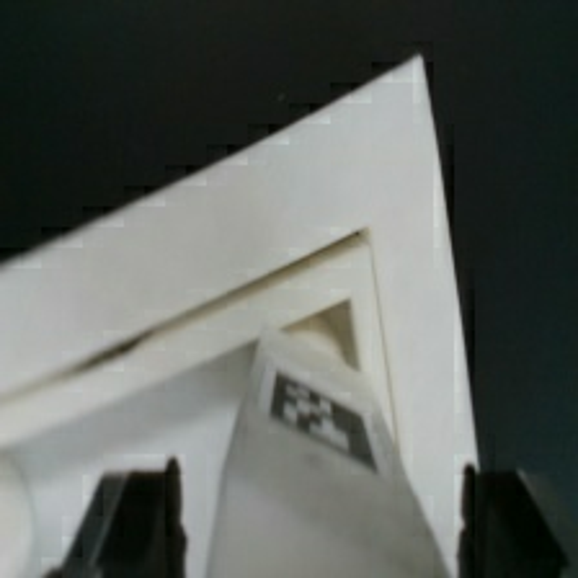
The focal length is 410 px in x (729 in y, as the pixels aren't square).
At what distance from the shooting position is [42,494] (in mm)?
144

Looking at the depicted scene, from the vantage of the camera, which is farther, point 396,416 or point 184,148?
point 184,148

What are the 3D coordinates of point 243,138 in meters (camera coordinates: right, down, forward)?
(-0.017, -0.028, 0.136)

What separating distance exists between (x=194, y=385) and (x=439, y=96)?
0.323 feet

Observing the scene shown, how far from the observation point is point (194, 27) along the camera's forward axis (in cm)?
13.4

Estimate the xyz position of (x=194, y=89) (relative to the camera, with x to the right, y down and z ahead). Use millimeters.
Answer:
(-33, -37, 136)

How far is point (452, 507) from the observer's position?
0.375ft

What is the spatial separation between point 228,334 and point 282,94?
51mm

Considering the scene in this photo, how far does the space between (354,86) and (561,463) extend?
0.337ft

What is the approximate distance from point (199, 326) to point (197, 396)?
3.4cm

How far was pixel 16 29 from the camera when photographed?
0.136 m

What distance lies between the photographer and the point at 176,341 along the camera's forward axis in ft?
0.369

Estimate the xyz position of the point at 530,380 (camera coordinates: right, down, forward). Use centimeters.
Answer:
(8.1, 1.9, 14.0)

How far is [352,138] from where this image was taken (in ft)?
0.353

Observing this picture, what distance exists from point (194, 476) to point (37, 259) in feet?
0.206

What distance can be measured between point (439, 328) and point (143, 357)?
81 millimetres

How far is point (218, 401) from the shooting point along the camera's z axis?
14.1cm

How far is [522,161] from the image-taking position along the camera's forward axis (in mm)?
135

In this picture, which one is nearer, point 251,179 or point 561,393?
point 251,179

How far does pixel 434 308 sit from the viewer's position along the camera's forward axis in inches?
4.30
